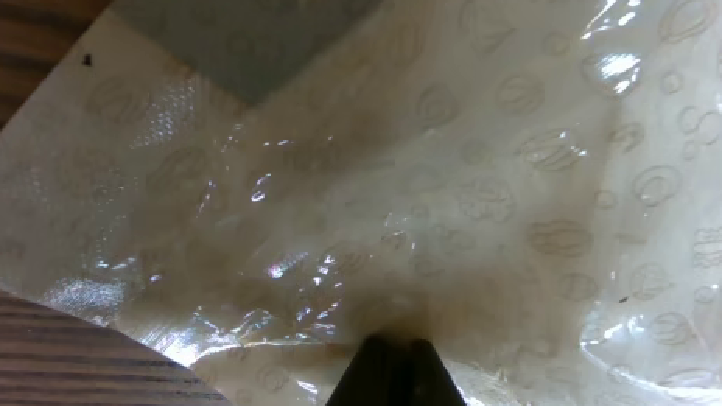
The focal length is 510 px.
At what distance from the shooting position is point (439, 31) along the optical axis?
0.07 meters

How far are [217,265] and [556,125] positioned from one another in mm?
58

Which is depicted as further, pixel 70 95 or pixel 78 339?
pixel 78 339

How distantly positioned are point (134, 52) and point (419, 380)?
6.0cm

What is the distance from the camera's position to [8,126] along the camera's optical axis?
0.07 m

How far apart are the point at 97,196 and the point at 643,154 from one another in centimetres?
8.4

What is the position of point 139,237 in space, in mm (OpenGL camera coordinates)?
(-34, -5, -80)

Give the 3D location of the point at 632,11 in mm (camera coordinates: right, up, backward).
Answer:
(38, 27, -67)

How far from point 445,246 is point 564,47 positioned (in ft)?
0.12

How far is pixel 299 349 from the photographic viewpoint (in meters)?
0.09

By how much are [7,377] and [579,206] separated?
0.10 meters

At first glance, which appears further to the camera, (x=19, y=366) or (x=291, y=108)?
(x=19, y=366)

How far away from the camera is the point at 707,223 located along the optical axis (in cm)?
8.5

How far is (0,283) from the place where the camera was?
83mm

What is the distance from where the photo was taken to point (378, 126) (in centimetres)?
7.3

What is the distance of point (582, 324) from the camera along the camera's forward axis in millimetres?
94

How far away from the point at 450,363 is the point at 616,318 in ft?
0.11

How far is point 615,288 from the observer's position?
0.09 metres

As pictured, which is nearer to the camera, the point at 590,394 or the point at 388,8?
the point at 388,8

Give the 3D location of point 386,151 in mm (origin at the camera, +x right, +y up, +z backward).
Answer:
(4, 8, -75)

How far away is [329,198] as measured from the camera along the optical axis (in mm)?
79
